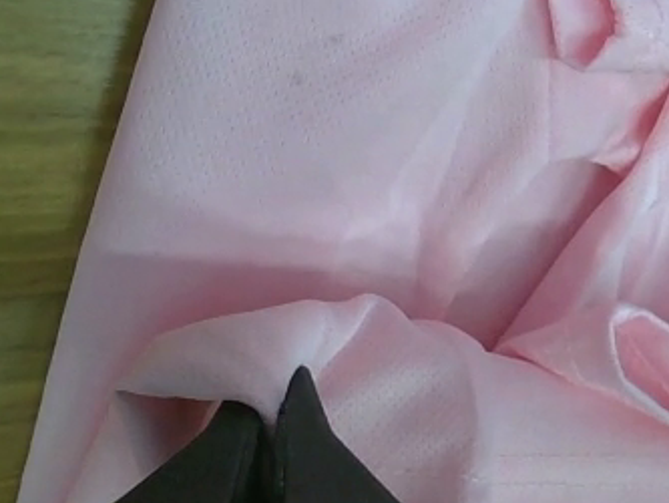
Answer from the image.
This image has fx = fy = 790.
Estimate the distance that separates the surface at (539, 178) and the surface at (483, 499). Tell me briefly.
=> 7.9 cm
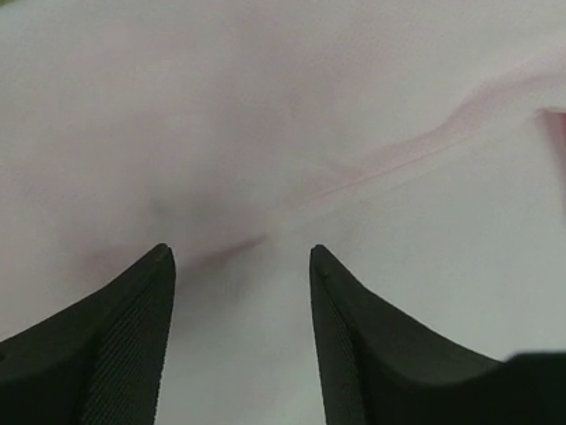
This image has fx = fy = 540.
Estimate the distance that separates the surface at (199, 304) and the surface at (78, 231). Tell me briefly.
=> 4.4 cm
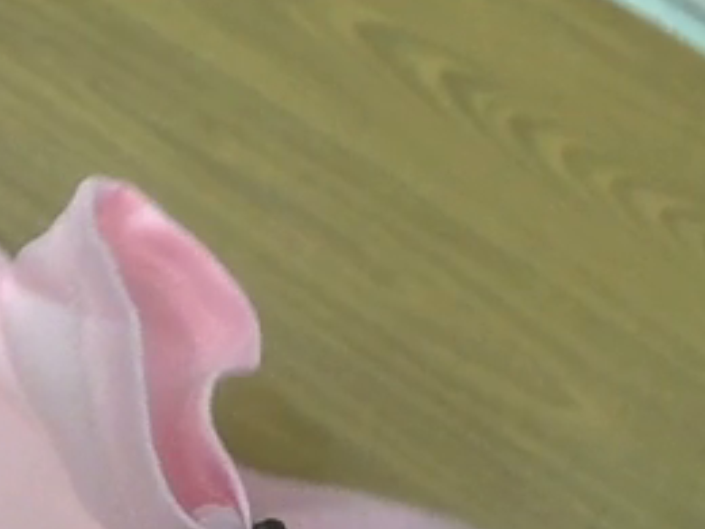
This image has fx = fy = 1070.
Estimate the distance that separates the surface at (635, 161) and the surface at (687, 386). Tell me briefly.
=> 8.1 cm
